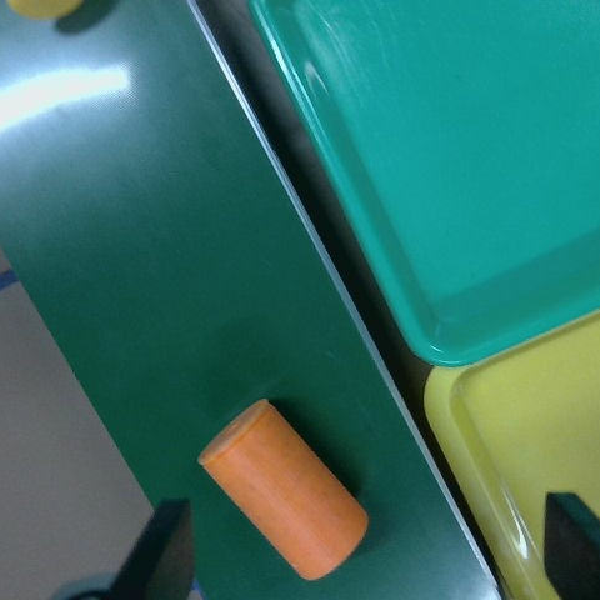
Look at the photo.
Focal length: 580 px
depth reading for the plain orange cylinder at pixel (259, 459): 28 centimetres.
estimated width of the plain orange cylinder at pixel (259, 459): 4 centimetres.
the plain orange cylinder at pixel (259, 459) maximum length: 9 centimetres.
